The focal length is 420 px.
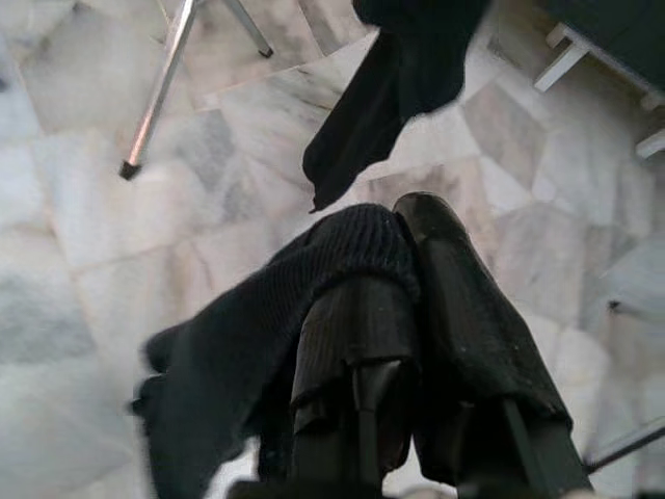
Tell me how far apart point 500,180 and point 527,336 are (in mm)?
1113

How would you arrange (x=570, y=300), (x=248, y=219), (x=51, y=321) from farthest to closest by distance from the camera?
(x=570, y=300), (x=248, y=219), (x=51, y=321)

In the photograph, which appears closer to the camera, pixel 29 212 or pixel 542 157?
pixel 29 212

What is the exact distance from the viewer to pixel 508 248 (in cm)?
101.2

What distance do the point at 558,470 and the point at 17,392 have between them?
0.785m

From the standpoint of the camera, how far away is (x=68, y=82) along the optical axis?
809mm

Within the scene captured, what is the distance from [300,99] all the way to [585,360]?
2.941ft

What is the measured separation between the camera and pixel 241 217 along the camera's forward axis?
32.60 inches

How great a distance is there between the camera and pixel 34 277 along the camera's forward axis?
685 mm

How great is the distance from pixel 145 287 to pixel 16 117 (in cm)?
39.9

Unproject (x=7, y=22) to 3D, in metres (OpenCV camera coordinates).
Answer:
(-0.644, -0.439, 0.818)

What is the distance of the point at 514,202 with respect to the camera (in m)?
1.076

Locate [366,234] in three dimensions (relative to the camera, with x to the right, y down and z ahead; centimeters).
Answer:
(0.5, -0.2, 6.8)

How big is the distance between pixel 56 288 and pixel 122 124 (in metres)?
0.337

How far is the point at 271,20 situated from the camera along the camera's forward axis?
103.2 centimetres

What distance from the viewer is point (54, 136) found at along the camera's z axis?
30.24 inches

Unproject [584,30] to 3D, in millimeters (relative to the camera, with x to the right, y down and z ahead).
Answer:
(615, -531, 1026)

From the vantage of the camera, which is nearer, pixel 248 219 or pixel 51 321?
pixel 51 321

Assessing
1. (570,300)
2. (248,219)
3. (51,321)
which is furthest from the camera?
(570,300)

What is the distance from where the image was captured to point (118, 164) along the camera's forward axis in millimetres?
787

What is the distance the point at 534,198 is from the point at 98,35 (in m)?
1.098

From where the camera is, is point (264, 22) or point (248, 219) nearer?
point (248, 219)

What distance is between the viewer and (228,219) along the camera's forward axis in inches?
32.19
